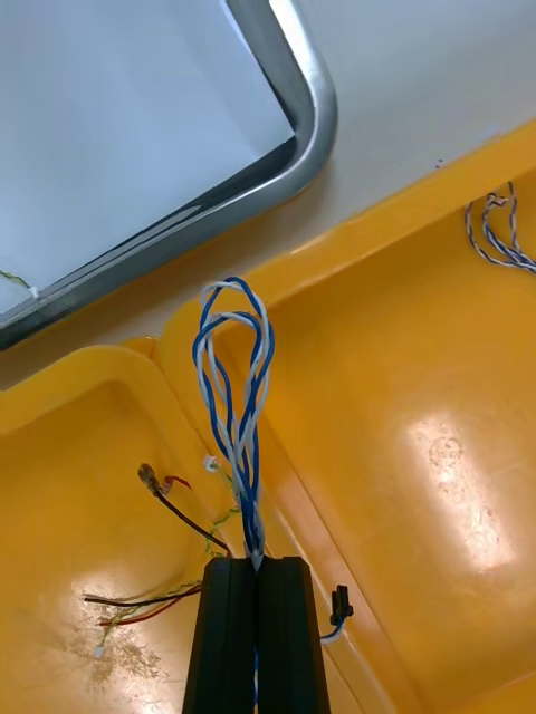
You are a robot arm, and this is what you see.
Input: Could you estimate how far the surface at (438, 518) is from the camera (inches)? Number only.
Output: 10.5
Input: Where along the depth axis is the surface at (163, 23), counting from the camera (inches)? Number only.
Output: 8.4
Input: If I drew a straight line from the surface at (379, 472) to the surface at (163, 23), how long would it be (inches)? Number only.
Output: 10.4
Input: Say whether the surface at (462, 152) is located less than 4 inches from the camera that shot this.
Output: no
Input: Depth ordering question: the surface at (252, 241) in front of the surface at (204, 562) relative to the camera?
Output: yes
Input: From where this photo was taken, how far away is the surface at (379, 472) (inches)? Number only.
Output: 10.2
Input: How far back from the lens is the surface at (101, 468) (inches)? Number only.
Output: 10.1
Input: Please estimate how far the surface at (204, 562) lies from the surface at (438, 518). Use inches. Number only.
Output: 5.7
